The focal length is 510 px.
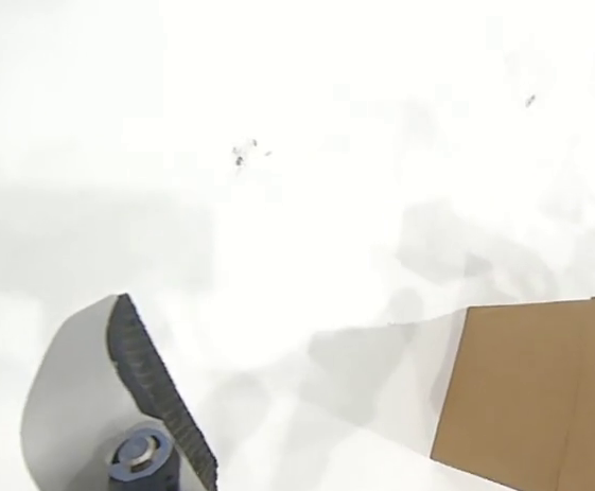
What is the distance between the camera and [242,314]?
0.213 m

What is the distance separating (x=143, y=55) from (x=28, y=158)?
0.057m

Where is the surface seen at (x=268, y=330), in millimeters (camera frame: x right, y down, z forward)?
(-12, 35, 215)

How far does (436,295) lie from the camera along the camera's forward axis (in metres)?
0.247

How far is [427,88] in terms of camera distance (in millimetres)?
263

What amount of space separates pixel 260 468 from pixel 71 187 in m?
0.125

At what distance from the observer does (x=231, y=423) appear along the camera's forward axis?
20.4 cm

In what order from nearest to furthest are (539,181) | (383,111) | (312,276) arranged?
(312,276) < (383,111) < (539,181)

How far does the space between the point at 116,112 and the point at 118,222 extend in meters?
0.040

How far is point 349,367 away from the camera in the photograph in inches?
8.86

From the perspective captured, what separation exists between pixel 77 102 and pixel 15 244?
0.055 metres

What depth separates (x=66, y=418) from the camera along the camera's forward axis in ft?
0.271

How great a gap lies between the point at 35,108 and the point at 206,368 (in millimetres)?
107

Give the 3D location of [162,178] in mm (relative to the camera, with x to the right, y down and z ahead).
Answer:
(-49, -24, 211)

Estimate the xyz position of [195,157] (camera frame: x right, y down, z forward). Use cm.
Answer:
(-3.8, -3.4, 21.7)

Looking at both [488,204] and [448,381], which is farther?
[488,204]

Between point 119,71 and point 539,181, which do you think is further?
point 539,181

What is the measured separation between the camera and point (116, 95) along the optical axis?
210 millimetres

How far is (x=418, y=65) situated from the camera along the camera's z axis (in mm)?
262

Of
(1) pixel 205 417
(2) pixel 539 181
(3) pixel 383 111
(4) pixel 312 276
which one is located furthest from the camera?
(2) pixel 539 181

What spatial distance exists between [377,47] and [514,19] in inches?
4.02

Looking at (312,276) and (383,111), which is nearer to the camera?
(312,276)

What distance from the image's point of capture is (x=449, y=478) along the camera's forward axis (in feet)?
0.766
